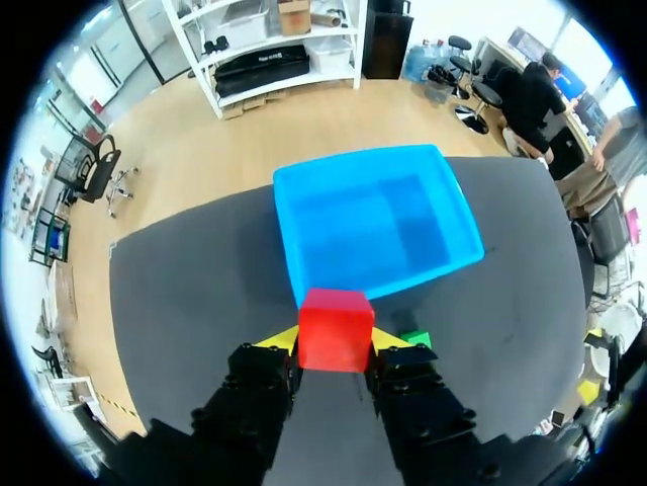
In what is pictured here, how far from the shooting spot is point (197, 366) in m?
0.235

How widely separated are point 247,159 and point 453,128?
4.915 feet

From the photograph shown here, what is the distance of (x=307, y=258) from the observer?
0.275 m

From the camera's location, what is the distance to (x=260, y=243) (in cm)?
28.9

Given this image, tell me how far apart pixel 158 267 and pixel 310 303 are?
13.46 inches

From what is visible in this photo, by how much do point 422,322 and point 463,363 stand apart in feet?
0.349

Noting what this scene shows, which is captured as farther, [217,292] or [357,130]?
[357,130]

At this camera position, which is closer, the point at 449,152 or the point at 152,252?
the point at 152,252

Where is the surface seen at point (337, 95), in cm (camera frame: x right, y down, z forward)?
(3.0, -112.7, 128.9)

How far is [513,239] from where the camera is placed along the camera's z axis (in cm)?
29.0

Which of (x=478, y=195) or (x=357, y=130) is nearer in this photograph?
(x=478, y=195)

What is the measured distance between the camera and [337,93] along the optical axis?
1.295m

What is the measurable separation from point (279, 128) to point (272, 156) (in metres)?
0.247

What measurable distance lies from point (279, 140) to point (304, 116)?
256 millimetres

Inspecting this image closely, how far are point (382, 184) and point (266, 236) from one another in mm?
186

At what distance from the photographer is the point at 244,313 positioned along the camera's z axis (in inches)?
10.42

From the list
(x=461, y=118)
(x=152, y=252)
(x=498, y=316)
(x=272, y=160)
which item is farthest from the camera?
(x=461, y=118)

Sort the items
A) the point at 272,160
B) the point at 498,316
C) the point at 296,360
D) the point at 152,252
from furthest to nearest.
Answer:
the point at 272,160, the point at 152,252, the point at 498,316, the point at 296,360

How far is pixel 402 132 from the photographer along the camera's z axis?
1.207m

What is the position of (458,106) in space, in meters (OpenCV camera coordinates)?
(1.082, -1.215, 1.298)

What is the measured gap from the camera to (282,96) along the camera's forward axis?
123.7 cm

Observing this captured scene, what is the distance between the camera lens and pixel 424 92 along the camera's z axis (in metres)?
1.347

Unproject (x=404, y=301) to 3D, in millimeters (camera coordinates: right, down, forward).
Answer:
(96, 71, 267)
